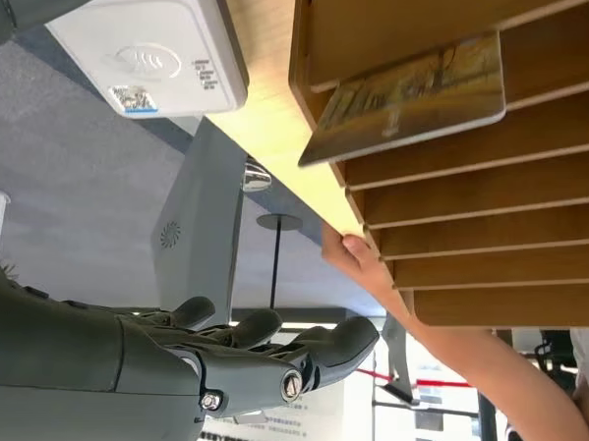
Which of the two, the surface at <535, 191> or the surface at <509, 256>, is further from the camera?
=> The surface at <509, 256>
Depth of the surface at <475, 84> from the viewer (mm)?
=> About 122 mm
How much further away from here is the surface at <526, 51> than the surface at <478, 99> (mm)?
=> About 54 mm
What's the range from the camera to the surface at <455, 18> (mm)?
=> About 150 mm
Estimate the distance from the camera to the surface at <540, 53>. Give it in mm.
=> About 165 mm
